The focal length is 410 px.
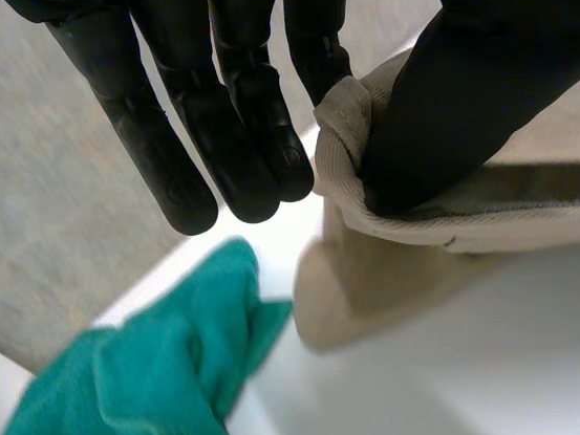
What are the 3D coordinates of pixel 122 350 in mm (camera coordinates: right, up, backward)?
(-119, -95, -293)

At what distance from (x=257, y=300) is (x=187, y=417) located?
0.112 meters

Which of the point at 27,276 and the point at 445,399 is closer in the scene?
the point at 445,399

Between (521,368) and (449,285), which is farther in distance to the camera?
(449,285)

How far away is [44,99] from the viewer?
0.482 meters

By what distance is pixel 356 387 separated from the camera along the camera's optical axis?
213 millimetres

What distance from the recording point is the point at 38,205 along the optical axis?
0.504 metres

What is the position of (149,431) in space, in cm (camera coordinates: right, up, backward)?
(-6.4, -9.8, -18.6)

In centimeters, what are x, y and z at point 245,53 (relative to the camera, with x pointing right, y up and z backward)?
(-1.4, 5.4, -13.7)

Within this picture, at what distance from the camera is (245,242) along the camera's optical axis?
14.77 inches

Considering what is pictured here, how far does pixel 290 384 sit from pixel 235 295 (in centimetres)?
7.9

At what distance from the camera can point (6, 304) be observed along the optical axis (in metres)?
0.514

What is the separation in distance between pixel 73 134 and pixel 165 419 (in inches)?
15.83

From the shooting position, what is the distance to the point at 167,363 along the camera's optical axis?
243 millimetres

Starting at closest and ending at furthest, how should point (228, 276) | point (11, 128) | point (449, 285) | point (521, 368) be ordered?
point (521, 368) < point (449, 285) < point (228, 276) < point (11, 128)

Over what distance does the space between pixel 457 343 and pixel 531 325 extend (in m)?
0.034

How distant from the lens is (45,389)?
35.6 centimetres

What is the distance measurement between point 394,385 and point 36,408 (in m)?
0.286

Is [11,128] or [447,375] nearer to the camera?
[447,375]

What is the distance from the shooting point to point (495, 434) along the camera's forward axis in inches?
6.22

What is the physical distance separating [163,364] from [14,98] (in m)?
0.394

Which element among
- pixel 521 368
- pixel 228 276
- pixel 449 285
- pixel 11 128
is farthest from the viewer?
pixel 11 128

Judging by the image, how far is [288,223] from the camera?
16.01 inches
